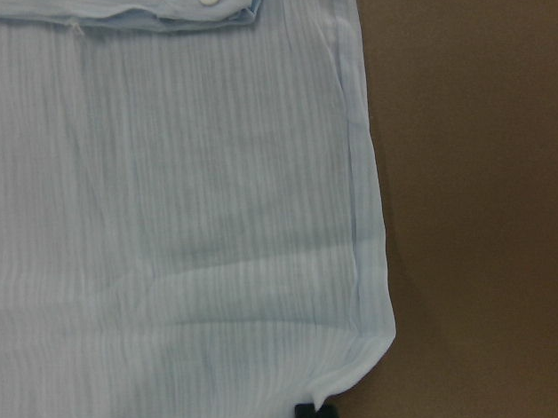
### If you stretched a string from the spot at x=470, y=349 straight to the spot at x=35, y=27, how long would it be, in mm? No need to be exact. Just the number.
295

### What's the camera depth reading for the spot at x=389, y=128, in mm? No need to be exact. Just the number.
218

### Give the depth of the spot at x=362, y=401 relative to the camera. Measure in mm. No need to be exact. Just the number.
215

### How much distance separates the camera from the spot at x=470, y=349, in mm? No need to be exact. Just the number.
212

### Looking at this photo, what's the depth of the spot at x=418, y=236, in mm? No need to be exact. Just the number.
215

